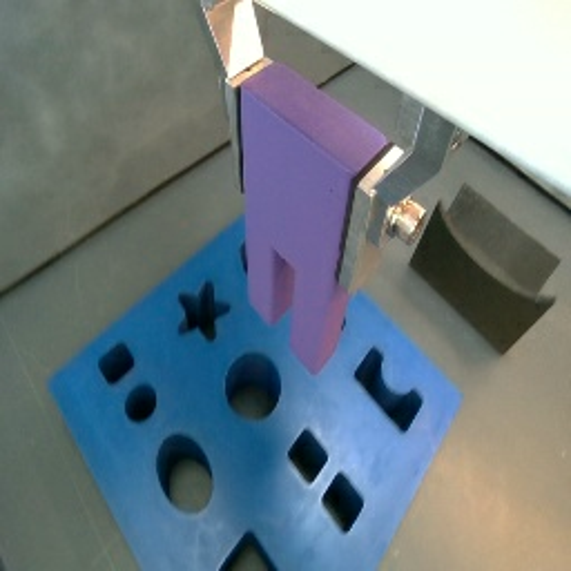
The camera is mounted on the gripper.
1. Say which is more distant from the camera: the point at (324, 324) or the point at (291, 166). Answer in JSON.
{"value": "point at (324, 324)"}
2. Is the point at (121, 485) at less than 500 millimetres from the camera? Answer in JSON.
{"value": true}
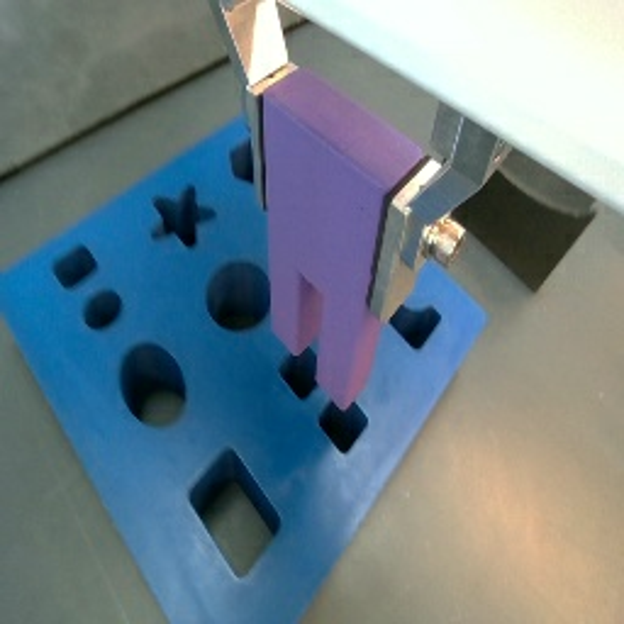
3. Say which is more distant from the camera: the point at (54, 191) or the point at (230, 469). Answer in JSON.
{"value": "point at (54, 191)"}
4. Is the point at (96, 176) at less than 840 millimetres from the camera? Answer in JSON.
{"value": true}
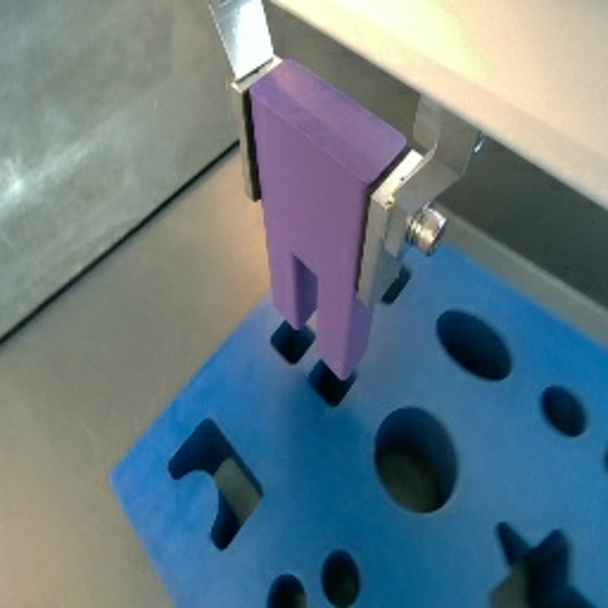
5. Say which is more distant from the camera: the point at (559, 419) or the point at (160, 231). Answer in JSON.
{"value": "point at (160, 231)"}
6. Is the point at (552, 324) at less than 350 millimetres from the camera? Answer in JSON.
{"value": true}
